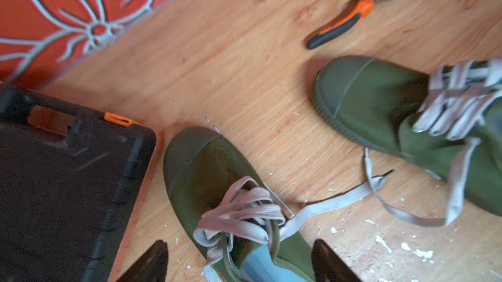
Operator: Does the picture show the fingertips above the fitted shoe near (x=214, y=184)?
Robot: No
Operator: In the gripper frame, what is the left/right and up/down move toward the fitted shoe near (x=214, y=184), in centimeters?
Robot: Left by 2.5 cm / down by 3.5 cm
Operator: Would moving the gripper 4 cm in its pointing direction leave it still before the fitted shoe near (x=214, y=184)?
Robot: Yes
